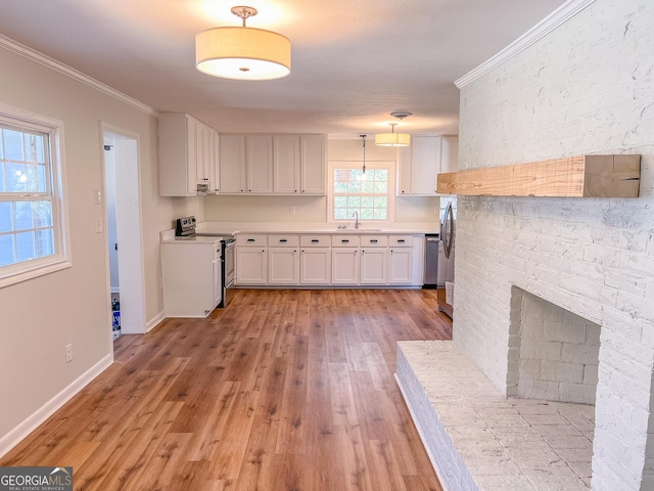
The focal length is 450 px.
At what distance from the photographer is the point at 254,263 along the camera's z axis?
6738 mm

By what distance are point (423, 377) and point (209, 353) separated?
7.04 ft

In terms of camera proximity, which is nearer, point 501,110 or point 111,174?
point 501,110

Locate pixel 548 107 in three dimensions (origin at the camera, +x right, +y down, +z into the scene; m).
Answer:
(1.09, -0.68, 2.21)

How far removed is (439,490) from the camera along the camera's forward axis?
2248mm

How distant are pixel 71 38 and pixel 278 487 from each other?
2.69 meters

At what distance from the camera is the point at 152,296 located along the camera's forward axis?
16.2ft

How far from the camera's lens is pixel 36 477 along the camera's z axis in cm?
236

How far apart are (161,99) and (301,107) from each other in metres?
1.35

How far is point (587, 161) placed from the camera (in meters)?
1.56

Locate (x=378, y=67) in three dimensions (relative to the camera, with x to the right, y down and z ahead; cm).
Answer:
(35, -122, 306)

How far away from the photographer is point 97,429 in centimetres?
281

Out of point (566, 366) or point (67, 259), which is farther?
point (67, 259)

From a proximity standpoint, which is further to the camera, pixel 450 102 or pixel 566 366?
pixel 450 102

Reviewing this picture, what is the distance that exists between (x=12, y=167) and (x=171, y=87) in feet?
4.64

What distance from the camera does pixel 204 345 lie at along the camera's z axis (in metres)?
4.36

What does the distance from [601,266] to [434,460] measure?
1374 millimetres

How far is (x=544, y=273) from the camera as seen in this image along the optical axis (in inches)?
86.6

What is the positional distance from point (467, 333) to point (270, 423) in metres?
1.52

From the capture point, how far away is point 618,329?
1.63 meters

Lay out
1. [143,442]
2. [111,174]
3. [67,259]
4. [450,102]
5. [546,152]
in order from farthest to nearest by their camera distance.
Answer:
[111,174] → [450,102] → [67,259] → [143,442] → [546,152]

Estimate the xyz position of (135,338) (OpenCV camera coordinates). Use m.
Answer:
(-1.95, 0.94, 4.54)

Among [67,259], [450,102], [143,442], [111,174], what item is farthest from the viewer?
[111,174]
